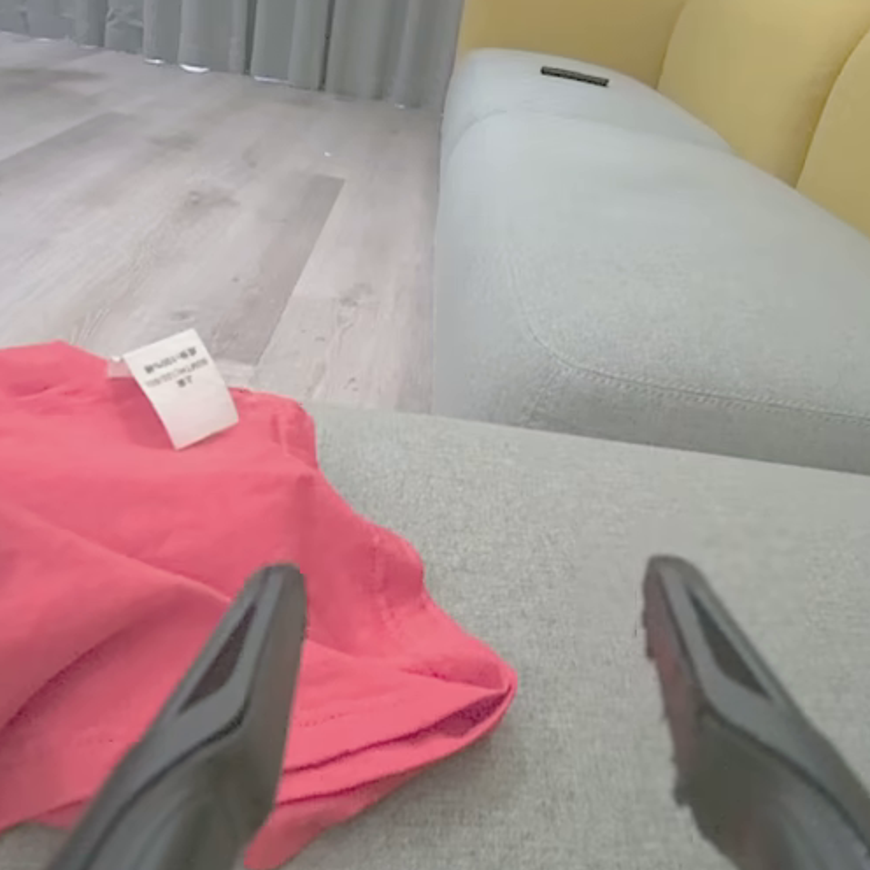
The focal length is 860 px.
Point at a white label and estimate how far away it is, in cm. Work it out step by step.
Location: (176, 372)
Edge pixels: (156, 340), (210, 434)
Size in pixels = sqrt((210 - 156)^2 + (434 - 340)^2) = 108 px
Actual size ≈ 3.4 cm
Depth = focal length * actual size / size in pixels = 860 * 3.4 / 108 = 27.1 cm
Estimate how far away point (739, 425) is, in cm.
63.4
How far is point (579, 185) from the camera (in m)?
0.989
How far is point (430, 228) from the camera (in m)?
2.050
